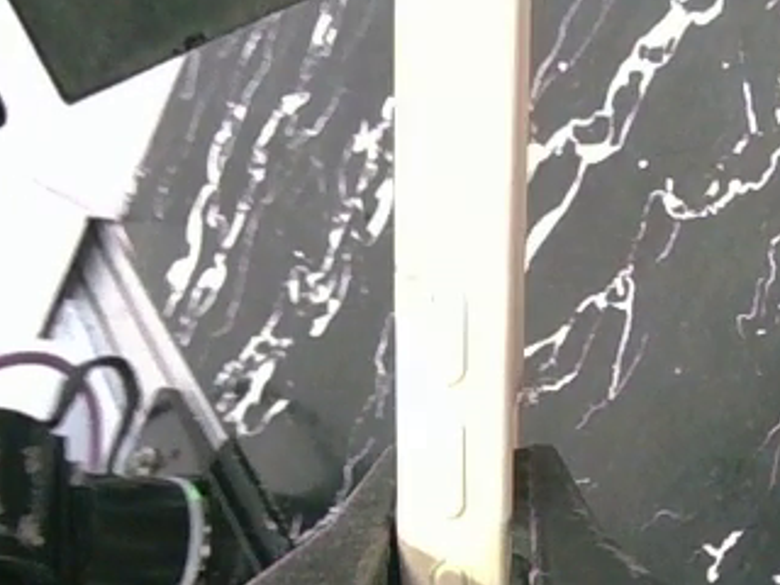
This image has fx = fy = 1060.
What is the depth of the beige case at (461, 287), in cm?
10.3
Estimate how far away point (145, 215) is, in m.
0.65
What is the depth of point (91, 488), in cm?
45.5
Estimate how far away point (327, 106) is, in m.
0.50
